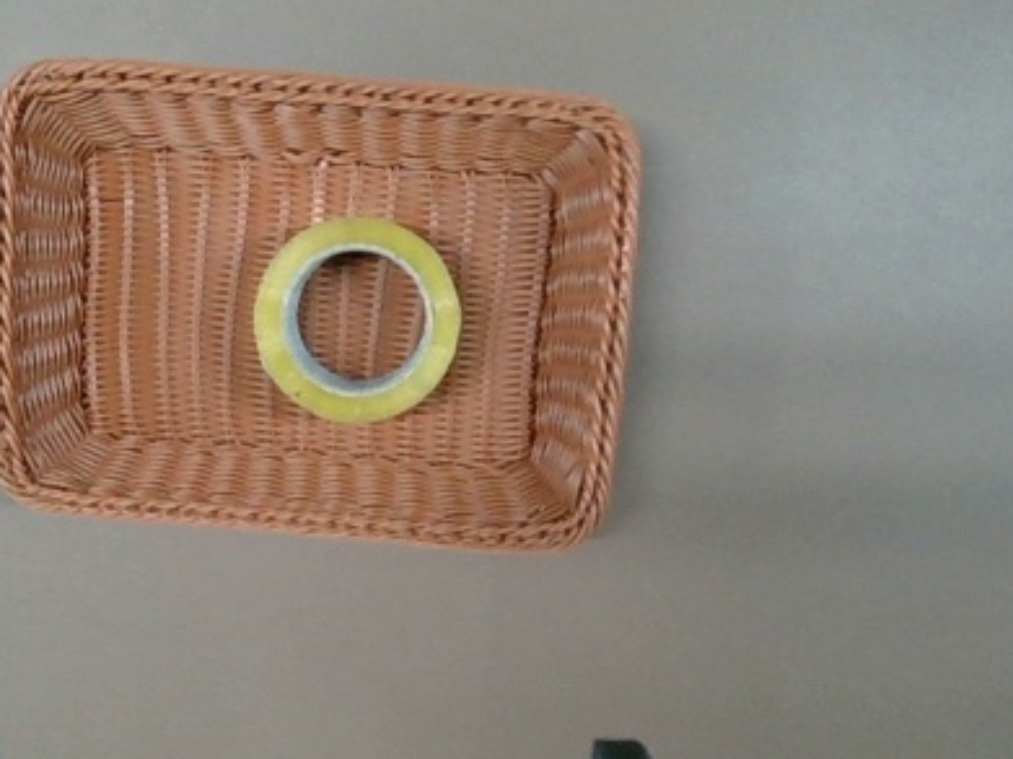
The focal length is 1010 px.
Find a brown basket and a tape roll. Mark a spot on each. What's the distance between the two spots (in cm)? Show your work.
Brown basket: pixel (148, 185), depth: about 59.1 cm
Tape roll: pixel (327, 392), depth: about 56.1 cm
Difference across the image: about 16.2 cm
Depth difference = 59.1 - 56.1 = 3.0 cm
Straight-line distance = sqrt(difference across the image^2 + depth difference^2) = sqrt(16.2^2 + 3.0^2) = 16.5 cm
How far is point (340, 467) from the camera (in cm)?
60.2
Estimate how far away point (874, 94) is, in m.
0.573
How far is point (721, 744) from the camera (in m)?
0.630
